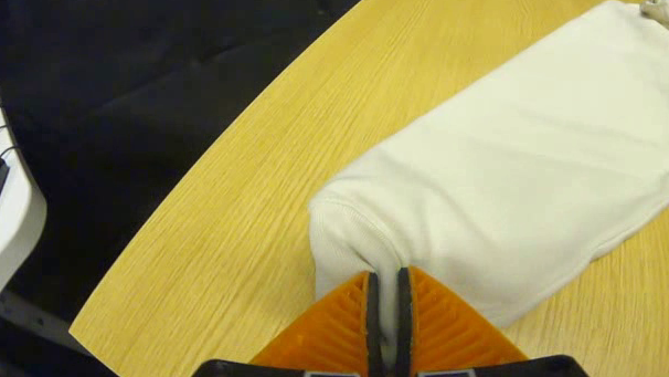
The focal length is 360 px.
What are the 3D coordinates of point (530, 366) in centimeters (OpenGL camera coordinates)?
(4.2, -5.1, -6.5)

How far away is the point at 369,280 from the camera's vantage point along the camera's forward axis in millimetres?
131

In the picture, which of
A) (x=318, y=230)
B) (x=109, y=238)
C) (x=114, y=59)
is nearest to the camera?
(x=318, y=230)

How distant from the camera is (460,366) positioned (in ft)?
0.256

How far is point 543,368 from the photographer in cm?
6.2

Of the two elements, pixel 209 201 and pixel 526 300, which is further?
pixel 209 201

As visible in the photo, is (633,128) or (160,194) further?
(160,194)

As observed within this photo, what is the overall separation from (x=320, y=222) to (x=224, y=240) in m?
0.054

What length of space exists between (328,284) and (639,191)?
16.3 centimetres

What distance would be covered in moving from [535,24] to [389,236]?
31.5 centimetres

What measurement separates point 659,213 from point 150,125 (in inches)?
28.02

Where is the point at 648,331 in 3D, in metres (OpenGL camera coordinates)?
(0.131, -0.083, -0.098)

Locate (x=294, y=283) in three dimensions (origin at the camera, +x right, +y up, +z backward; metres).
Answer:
(-0.019, -0.049, -0.153)

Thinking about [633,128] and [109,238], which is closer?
[633,128]

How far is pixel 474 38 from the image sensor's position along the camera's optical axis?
0.276 m

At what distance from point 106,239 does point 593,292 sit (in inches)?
31.03

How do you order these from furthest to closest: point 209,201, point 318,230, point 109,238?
point 109,238, point 209,201, point 318,230

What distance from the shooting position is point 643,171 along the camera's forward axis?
0.138m

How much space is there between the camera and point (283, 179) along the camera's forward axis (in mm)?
195

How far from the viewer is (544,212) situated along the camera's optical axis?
139 millimetres

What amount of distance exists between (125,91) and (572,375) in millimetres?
668

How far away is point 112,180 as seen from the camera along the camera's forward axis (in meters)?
0.597

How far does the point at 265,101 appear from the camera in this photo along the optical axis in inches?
9.71
